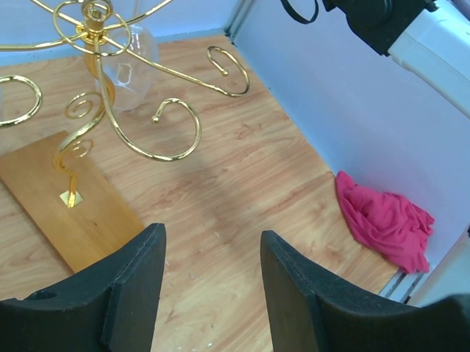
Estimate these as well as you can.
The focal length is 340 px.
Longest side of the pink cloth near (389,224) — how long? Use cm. 22.3
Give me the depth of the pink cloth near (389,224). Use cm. 70.7
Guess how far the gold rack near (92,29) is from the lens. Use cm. 25.0
